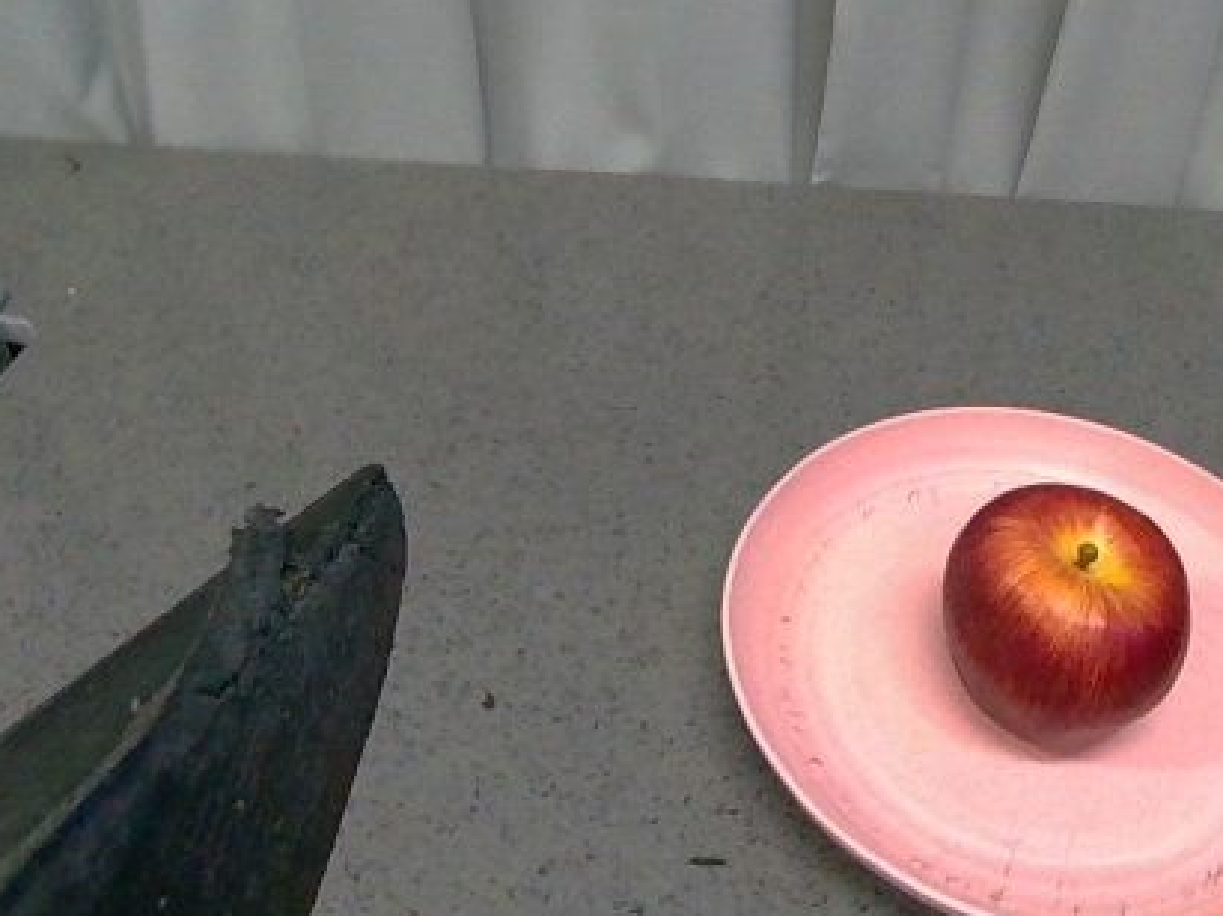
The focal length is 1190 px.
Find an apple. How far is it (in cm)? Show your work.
Pixel: (1066, 587)
Opposite edges: (1066, 486), (1066, 750)
Span in the image = 750 - 486 = 264 px
Actual span: about 8.4 cm
Distance from the camera = focal length * actual span / span in the image = 1190 * 8.4 / 264 = 37.9 cm
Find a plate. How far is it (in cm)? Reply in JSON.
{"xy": [1218, 810], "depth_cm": 38.3}
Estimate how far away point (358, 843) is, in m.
0.363
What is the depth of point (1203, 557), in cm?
46.5
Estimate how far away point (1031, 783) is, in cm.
38.8
